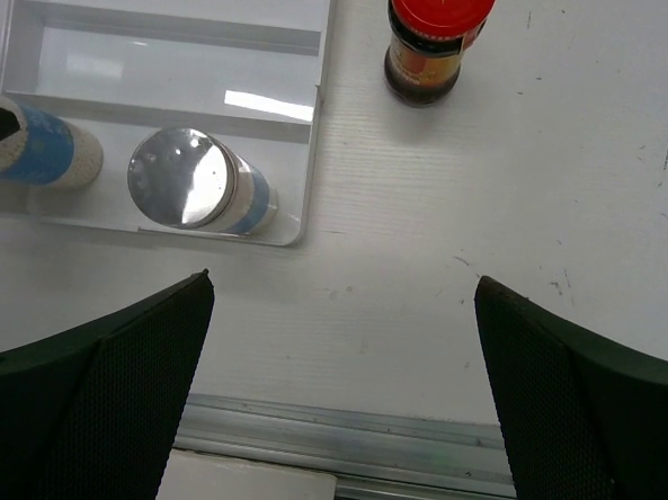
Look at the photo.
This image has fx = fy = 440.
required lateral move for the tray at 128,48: Left
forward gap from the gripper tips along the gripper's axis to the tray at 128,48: 30.3 cm
